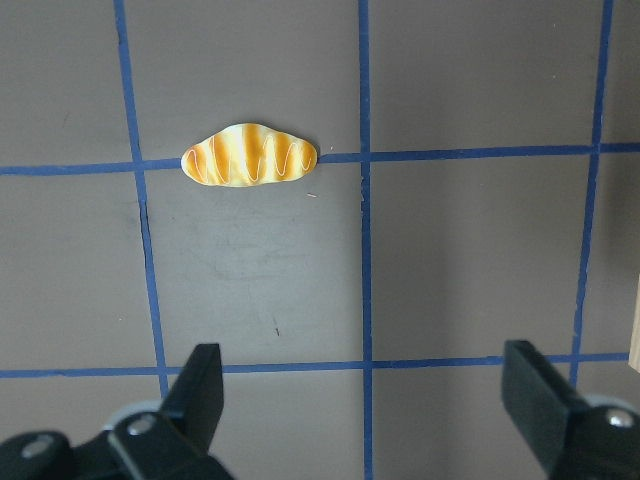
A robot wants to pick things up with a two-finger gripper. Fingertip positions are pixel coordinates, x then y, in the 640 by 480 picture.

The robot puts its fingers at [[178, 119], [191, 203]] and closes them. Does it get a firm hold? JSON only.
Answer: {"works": false, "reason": "slips"}

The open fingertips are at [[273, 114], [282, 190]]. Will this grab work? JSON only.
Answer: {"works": true}

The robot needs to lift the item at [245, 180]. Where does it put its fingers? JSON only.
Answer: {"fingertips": [[243, 113], [256, 194]]}

